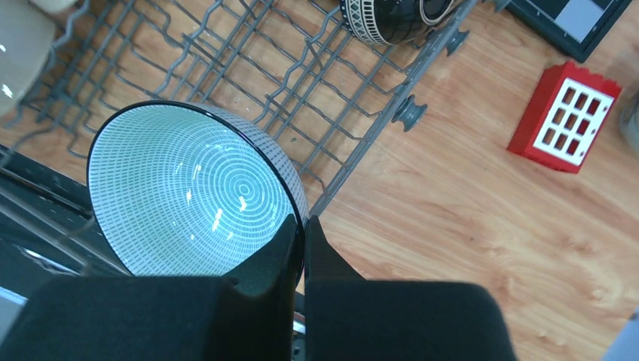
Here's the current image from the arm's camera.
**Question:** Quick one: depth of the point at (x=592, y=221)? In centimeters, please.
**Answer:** 37.4 centimeters.

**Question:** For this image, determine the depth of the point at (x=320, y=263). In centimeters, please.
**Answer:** 8.7 centimeters.

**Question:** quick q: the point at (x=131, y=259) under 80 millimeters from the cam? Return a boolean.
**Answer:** False

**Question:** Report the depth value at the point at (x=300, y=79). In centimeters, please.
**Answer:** 33.8 centimeters.

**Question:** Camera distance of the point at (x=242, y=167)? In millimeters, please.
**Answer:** 173 millimeters.

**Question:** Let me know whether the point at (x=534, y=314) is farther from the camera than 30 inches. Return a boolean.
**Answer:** False

